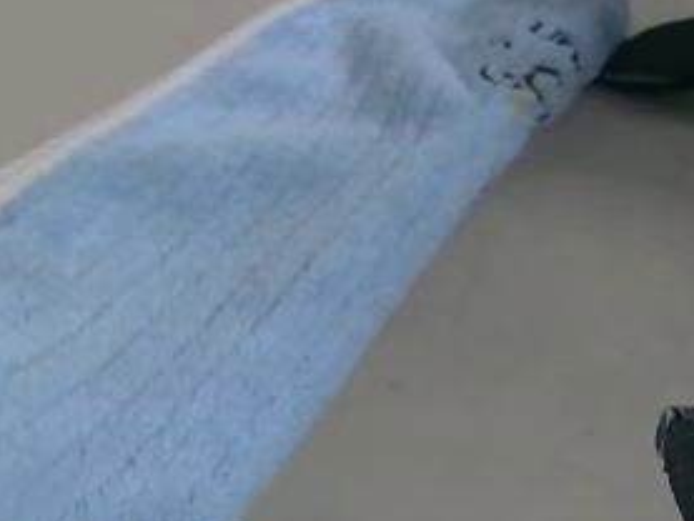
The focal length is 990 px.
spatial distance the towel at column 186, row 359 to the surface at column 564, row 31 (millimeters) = 173
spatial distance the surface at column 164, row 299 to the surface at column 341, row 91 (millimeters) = 102
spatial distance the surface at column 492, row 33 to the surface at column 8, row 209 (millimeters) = 161
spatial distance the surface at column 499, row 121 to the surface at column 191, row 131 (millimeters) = 88
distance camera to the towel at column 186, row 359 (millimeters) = 208
